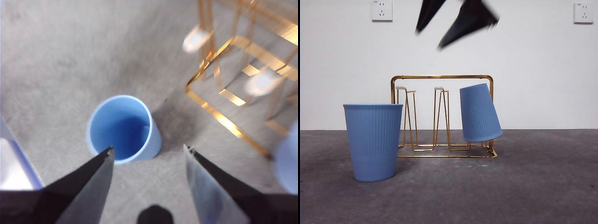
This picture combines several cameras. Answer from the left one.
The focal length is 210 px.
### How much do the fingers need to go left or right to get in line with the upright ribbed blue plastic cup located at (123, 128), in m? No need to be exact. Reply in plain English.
The arm's lateral step to align the jaws with the upright ribbed blue plastic cup located at (123, 128) is 0.04 m left.

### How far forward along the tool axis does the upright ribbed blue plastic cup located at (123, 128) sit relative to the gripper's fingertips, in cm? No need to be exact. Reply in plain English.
Ignoring sideways offset, the upright ribbed blue plastic cup located at (123, 128) is ahead of the fingertips along the tool axis by 17 cm.

